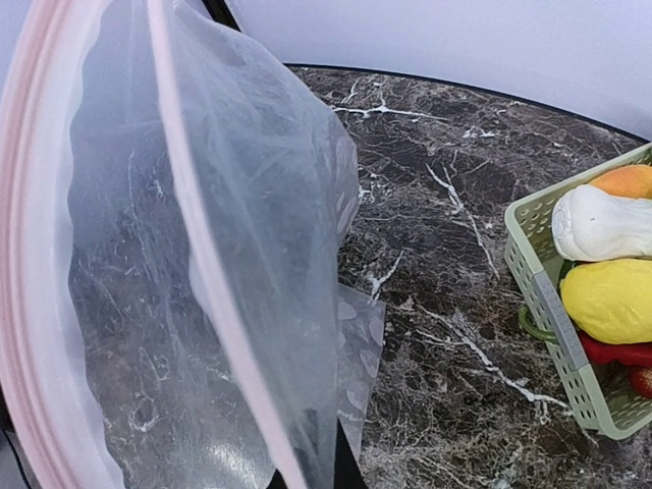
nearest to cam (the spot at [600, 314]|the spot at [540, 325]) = spot at [600, 314]
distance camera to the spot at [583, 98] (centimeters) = 37
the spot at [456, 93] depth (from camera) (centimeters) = 46
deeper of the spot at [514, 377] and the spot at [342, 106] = spot at [342, 106]
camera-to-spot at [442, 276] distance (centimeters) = 34
